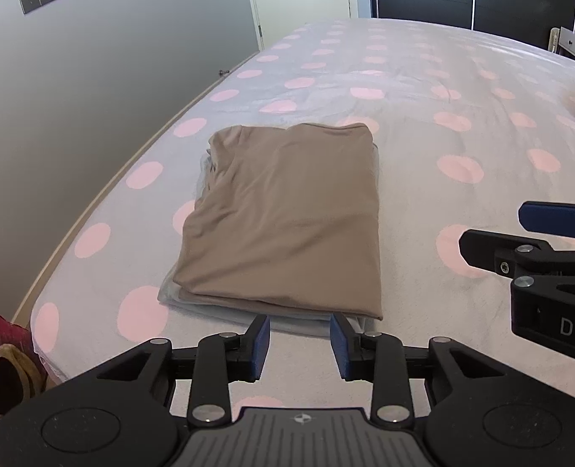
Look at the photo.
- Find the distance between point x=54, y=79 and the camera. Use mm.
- 906 millimeters
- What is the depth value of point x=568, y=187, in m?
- 0.347 meters
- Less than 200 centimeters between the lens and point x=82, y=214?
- Yes
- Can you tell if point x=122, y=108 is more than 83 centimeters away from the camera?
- Yes
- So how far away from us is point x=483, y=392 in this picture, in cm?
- 5.7 centimeters
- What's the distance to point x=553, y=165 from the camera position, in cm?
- 38.4 centimeters
